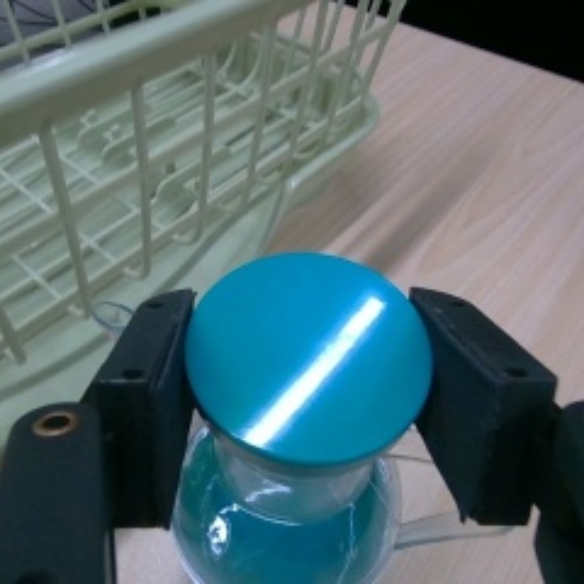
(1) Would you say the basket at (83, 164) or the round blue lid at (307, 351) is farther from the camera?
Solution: The basket, I'd say.
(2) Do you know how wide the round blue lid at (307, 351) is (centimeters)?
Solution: About 3.7 centimeters.
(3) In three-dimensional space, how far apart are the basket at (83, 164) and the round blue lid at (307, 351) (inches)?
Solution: About 10.2 inches apart.
